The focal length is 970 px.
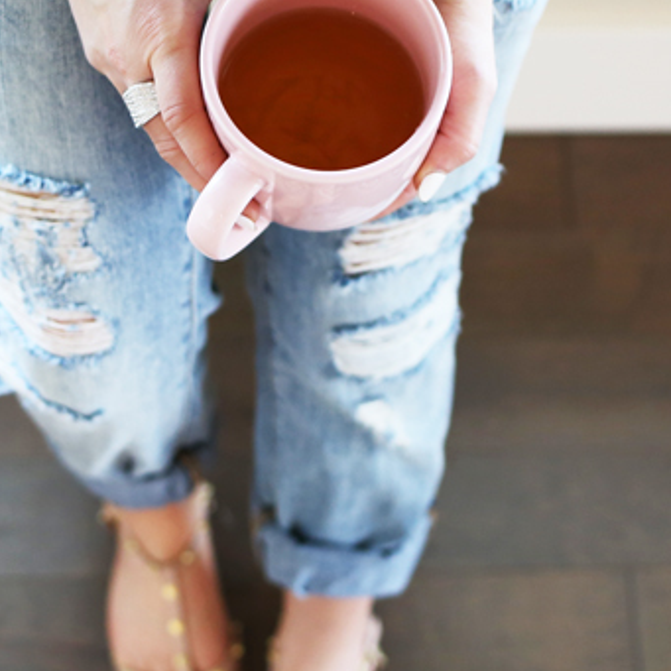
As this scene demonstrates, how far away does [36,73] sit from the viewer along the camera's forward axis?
0.49 metres

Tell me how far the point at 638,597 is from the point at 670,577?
0.04 m

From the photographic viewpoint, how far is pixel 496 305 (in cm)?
111

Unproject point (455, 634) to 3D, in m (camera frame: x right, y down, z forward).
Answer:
(0.12, 0.31, 0.99)

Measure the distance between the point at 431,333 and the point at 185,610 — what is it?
0.40m

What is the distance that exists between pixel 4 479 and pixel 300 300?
52 cm

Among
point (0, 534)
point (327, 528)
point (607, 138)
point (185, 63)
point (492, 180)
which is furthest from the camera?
point (607, 138)

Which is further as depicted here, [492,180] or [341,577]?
[341,577]

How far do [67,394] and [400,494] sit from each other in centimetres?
26

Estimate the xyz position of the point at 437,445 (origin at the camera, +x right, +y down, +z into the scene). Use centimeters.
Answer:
(8, 8, 74)

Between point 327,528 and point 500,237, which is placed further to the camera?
point 500,237

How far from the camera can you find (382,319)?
616 millimetres

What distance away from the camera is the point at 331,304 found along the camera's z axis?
60 centimetres

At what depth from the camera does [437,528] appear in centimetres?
102

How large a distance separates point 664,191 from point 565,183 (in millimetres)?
113

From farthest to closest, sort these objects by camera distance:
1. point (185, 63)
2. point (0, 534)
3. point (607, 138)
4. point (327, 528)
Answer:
1. point (607, 138)
2. point (0, 534)
3. point (327, 528)
4. point (185, 63)

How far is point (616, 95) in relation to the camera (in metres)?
1.04

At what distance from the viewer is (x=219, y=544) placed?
1.00 m

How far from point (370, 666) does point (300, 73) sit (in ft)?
2.05

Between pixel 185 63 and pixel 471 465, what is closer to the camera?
pixel 185 63

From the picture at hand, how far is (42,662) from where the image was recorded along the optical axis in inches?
36.6

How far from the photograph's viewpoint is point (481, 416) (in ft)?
3.50

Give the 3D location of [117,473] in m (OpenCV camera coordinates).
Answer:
(-0.17, 0.11, 0.74)
